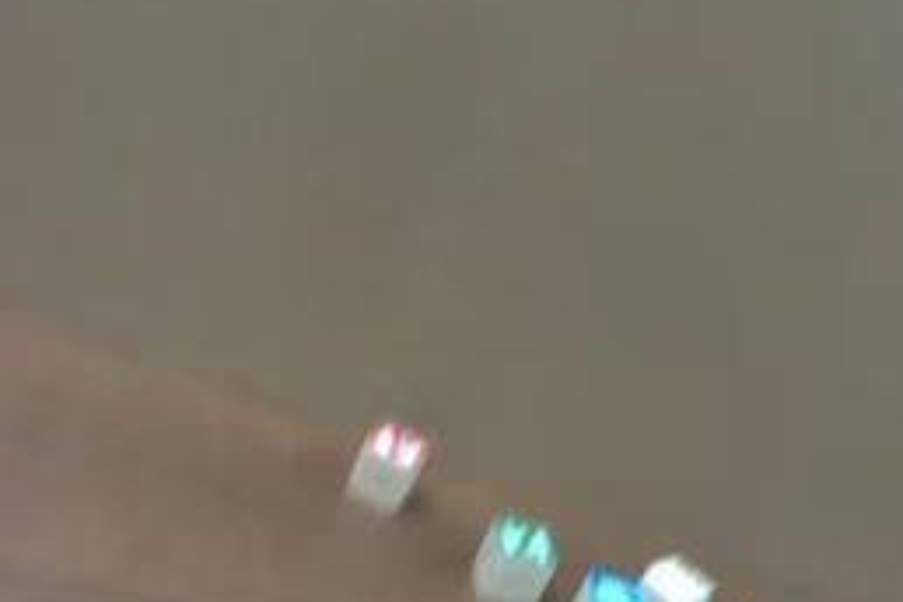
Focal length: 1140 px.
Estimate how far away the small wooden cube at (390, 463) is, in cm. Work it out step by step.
Real span: about 4.8 cm
Opposite edges: (368, 508), (409, 427)
Span in the image = sqrt((409 - 368)^2 + (508 - 427)^2) = 91 px
Depth = focal length * real span / span in the image = 1140 * 4.8 / 91 = 60.1 cm
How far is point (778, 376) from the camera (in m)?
0.668
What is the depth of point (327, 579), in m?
0.532
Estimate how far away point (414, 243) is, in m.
0.625
